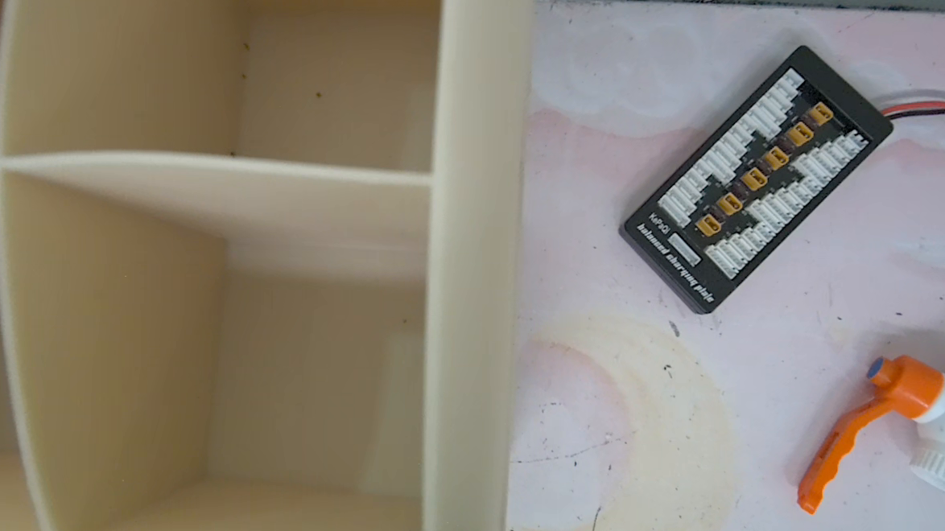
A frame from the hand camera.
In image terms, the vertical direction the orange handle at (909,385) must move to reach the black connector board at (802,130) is up.
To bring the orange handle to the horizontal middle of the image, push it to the left.
